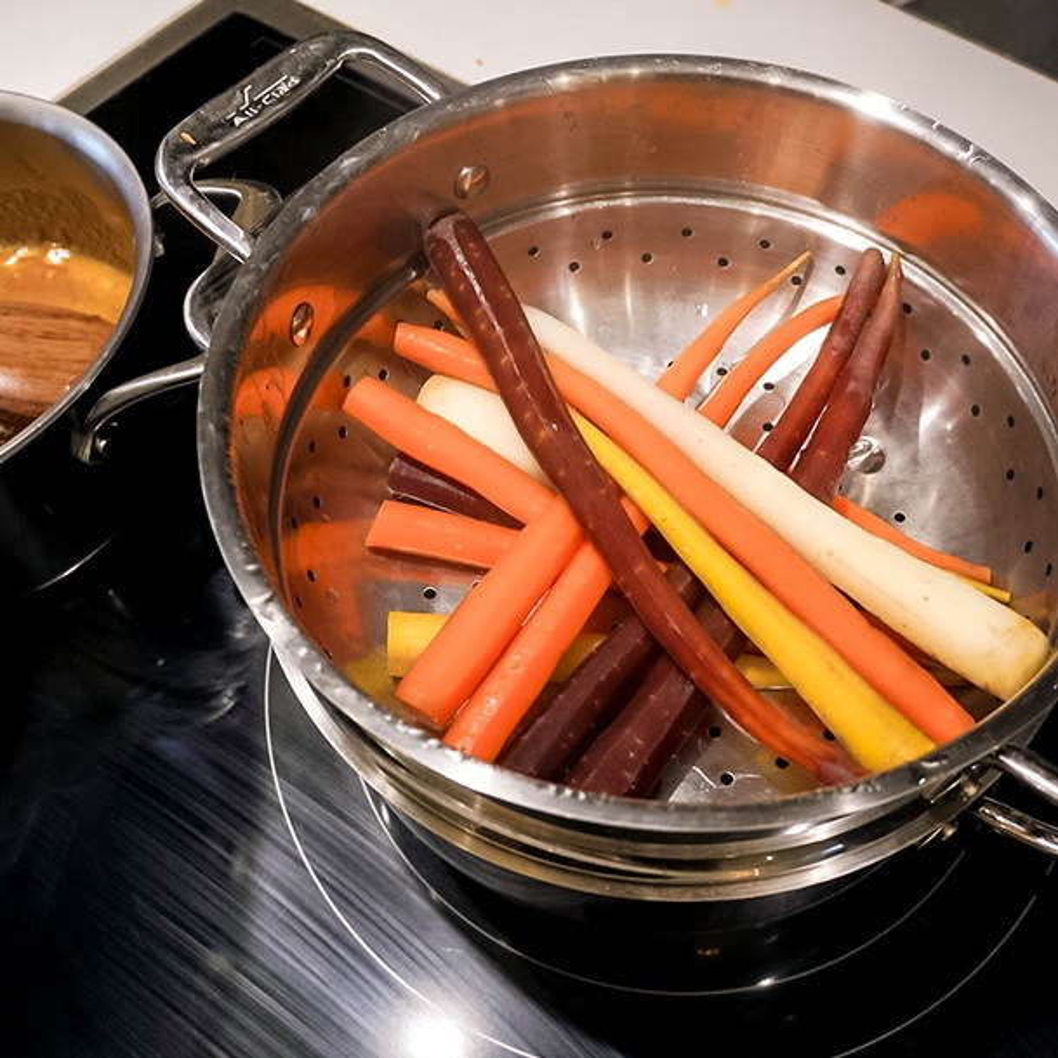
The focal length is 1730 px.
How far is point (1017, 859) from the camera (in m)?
0.480
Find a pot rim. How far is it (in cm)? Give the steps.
Location: (435, 749)
Edge pixels: (407, 117), (747, 826)
Span in pixels = sqrt((747 - 407)**2 + (826 - 117)**2) = 786 px
Physical span ~ 18.2 cm
Depth = focal length * physical span / span in pixels = 1730 * 18.2 / 786 = 40.1 cm
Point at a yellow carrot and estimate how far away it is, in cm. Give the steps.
Location: (773, 624)
Edge pixels: (579, 419), (905, 760)
Span in pixels = sqrt((905 - 579)**2 + (760 - 419)**2) = 472 px
Physical span ~ 12.4 cm
Depth = focal length * physical span / span in pixels = 1730 * 12.4 / 472 = 45.4 cm
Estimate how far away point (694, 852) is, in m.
0.398
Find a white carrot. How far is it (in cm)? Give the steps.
Location: (829, 535)
Edge pixels: (527, 311), (1032, 676)
Span in pixels = sqrt((1032 - 527)**2 + (676 - 311)**2) = 623 px
Physical span ~ 16.8 cm
Depth = focal length * physical span / span in pixels = 1730 * 16.8 / 623 = 46.7 cm
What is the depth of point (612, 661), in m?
0.463
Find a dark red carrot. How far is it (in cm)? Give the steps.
Location: (596, 490)
Edge pixels: (429, 230), (820, 777)
Span in pixels = sqrt((820 - 429)**2 + (777 - 230)**2) = 672 px
Physical span ~ 18.5 cm
Depth = focal length * physical span / span in pixels = 1730 * 18.5 / 672 = 47.6 cm
